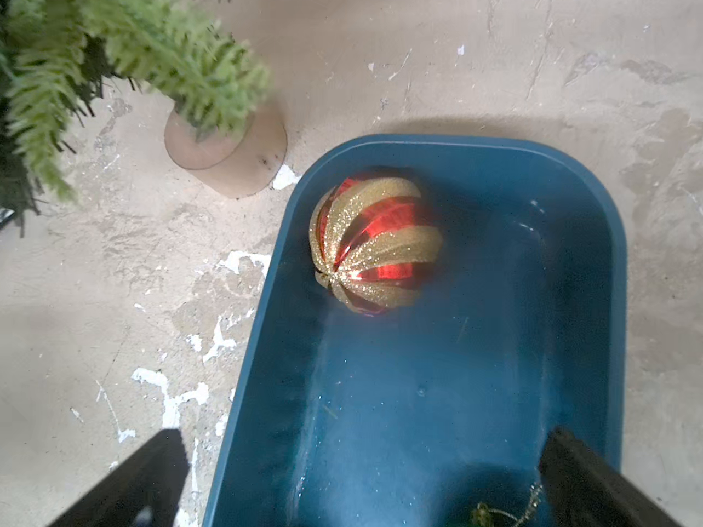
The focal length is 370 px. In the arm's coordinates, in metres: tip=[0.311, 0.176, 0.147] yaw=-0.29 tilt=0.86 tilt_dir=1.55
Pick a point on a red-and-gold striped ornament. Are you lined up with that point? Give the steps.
Red-and-gold striped ornament: at (375, 238)
Spot straight below the gripper: (428, 417)
Gap right in the image ≈ -0.013 m
Gap up in the image ≈ 0.079 m
Image right, in the arm's axes = (cos(yaw), sin(yaw)) = (cos(-0.29), sin(-0.29)) = (0.958, -0.286)
Image up, in the arm's axes = (-sin(yaw), cos(yaw)) = (0.286, 0.958)
Move = gap right * image right + gap up * image up = -0.013 * (0.958, -0.286) + 0.079 * (0.286, 0.958) = (0.010, 0.079) m
Goal = tip + move = (0.311, 0.176) + (0.010, 0.079) = (0.321, 0.255) m
Distance to move = sqrt(0.010^2 + 0.079^2) = 0.080 m
Lined up (within 0.02 m)? 0.080 >= 0.02, so no
